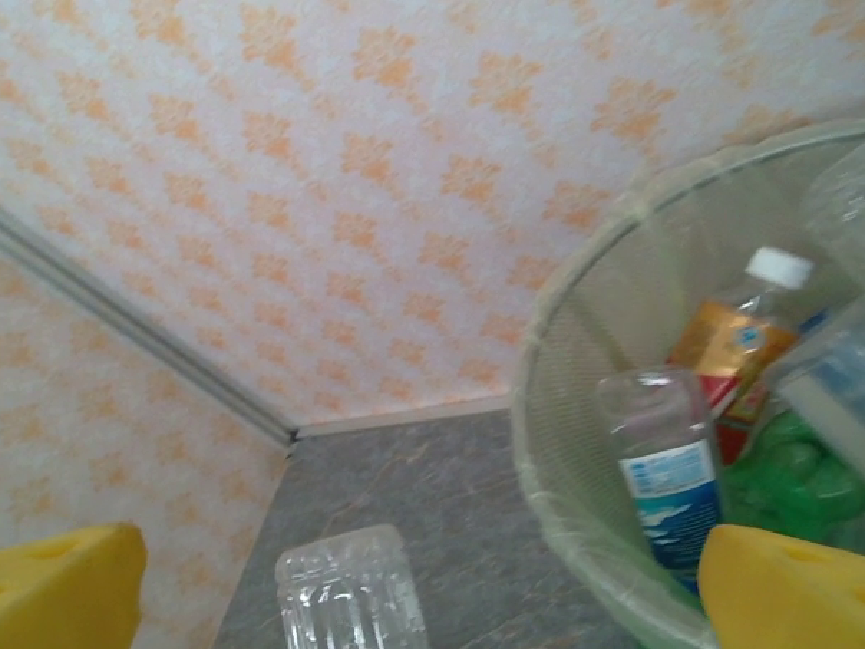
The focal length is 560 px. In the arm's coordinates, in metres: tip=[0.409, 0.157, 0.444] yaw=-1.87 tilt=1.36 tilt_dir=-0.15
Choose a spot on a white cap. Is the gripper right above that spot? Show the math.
White cap: at (776, 266)
Going straight down, the gripper lands: below the picture
Offset right in the picture ≈ 0.114 m
Offset up in the picture ≈ 0.223 m
Picture right, in the arm's axes = (cos(yaw), sin(yaw)) = (cos(-1.87), sin(-1.87)) = (-0.295, -0.956)
Picture up, in the arm's axes = (-sin(yaw), cos(yaw)) = (0.956, -0.295)
Move = offset right × picture right + offset up × picture up = 0.114 × (-0.295, -0.956) + 0.223 × (0.956, -0.295) = (0.180, -0.175) m
Goal = tip + move = (0.409, 0.157) + (0.180, -0.175) = (0.589, -0.018) m
Distance to move = √(0.180² + (-0.175)²) = 0.251 m
Lined up (within 0.02 m)? 0.251 ≥ 0.02, so no
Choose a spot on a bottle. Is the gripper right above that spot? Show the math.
Bottle: at (654, 415)
Going straight down, the gripper lands: below the picture
Offset right in the picture ≈ 0.023 m
Offset up in the picture ≈ 0.137 m
Picture right, in the arm's axes = (cos(yaw), sin(yaw)) = (cos(-1.87), sin(-1.87)) = (-0.295, -0.956)
Picture up, in the arm's axes = (-sin(yaw), cos(yaw)) = (0.956, -0.295)
Move = offset right × picture right + offset up × picture up = 0.023 × (-0.295, -0.956) + 0.137 × (0.956, -0.295) = (0.124, -0.062) m
Goal = tip + move = (0.409, 0.157) + (0.124, -0.062) = (0.533, 0.095) m
Distance to move = √(0.124² + (-0.062)²) = 0.139 m
Lined up (within 0.02 m)? 0.139 ≥ 0.02, so no
